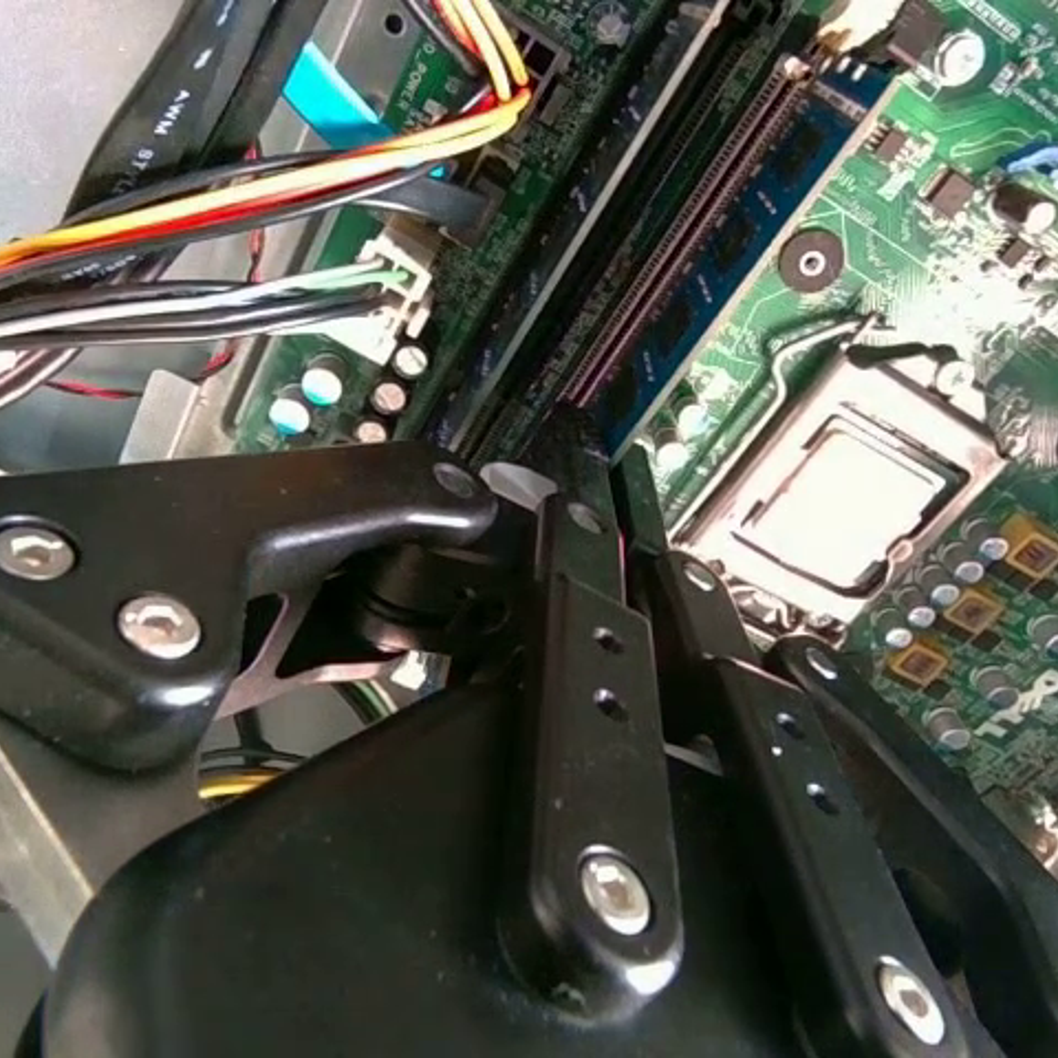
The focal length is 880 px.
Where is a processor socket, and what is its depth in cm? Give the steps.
Position in the image: (869, 468)
Edge pixels: (754, 587), (937, 393)
Apparent span = √((937 − 754)² + (587 − 393)²) = 267 px
True span ≈ 5.6 cm
Distance from the camera = focal length × true span ÷ apparent span = 880 × 5.6 ÷ 267 = 18.5 cm
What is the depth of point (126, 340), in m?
0.119
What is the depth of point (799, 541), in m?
0.190
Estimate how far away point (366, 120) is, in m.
0.116
